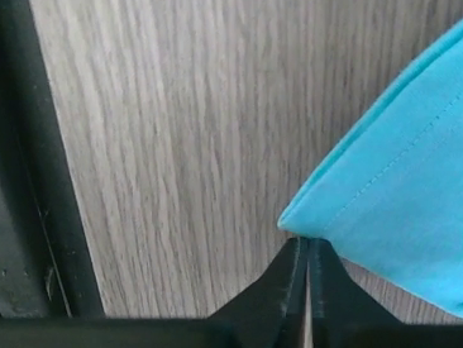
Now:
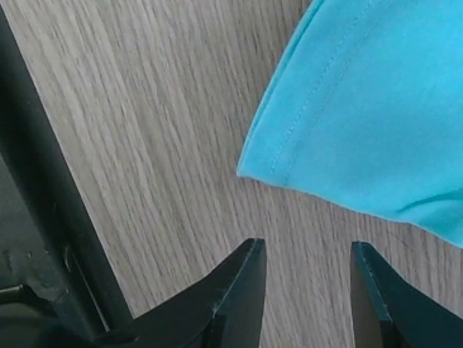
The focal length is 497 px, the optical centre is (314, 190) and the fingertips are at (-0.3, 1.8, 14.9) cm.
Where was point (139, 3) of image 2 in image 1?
out of view
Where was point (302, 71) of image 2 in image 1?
[397, 126]
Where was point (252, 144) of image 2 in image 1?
[309, 197]
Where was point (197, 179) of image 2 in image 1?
[231, 225]
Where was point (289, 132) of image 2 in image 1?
[358, 194]
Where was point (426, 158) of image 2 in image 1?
out of view
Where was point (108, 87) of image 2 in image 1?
[142, 97]
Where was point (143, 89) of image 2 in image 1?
[188, 107]
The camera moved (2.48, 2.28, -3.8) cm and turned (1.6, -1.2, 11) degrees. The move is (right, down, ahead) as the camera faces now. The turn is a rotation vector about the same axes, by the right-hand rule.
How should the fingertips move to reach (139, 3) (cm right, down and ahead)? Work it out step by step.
Same point in image 1: out of view, so can't triangulate
Depth by eye: about 15.4 cm
Right of the camera = (x - centre x) * depth / focal length = (139 - 314) * 15.4 / 497 = -5.4 cm
Down from the camera = (y - centre y) * depth / focal length = (3 - 190) * 15.4 / 497 = -5.8 cm
From the fingertips = (right, down, depth) - fingertips = (-5.4, -5.8, 15.4) - (-0.3, 1.8, 14.9) = (-5.1, -7.6, 0.5) cm
Between the fingers? no
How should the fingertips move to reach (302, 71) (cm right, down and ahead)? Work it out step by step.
Same point in image 1: (397, 126)
Lens distortion: small
Corrected for the turn = (397, 126) rotated by (-1.6, 1.2, -11) degrees = (395, 124)
Disparity in x = 395 - 302 = 93 px
Pixels from centre = 395 - 314 = 81 px
Depth = (focal length * move right - pixels from centre * move ahead) / disparity = (497 * 2.48 - 81 * (-3.8)) / 93 = (1232.56 - (-307.8)) / 93 = 1540.36 / 93 = 16.6 cm
Right of the camera = (x - centre x) * depth / focal length = (302 - 314) * 16.6 / 497 = -0.4 cm
Down from the camera = (y - centre y) * depth / focal length = (71 - 190) * 16.6 / 497 = -4.0 cm
From the fingertips = (right, down, depth) - fingertips = (-0.4, -4.0, 16.6) - (-0.3, 1.8, 14.9) = (-0.1, -5.8, 1.7) cm
Between the fingers? no
